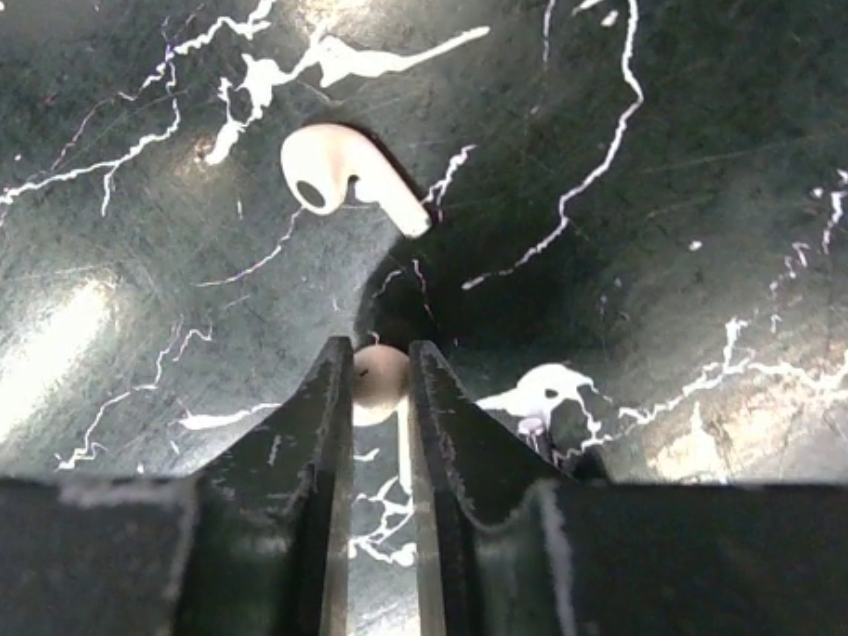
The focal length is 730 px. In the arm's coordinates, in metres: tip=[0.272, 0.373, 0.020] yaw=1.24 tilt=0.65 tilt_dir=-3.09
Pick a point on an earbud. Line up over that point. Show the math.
Earbud: pixel (322, 157)
Spot straight below the gripper: (388, 348)
Gap right in the picture ≈ -0.010 m
Gap up in the picture ≈ 0.041 m
Picture right, in the arm's axes = (cos(yaw), sin(yaw)) = (cos(1.24), sin(1.24)) = (0.325, 0.946)
Picture up, in the arm's axes = (-sin(yaw), cos(yaw)) = (-0.946, 0.325)
Move = gap right · picture right + gap up · picture up = -0.010 · (0.325, 0.946) + 0.041 · (-0.946, 0.325) = (-0.042, 0.004) m
Goal = tip + move = (0.272, 0.373) + (-0.042, 0.004) = (0.230, 0.377) m
Distance to move = √((-0.042)² + 0.004²) = 0.042 m
Lined up before moving (within 0.02 m)? 0.042 ≥ 0.02, so no
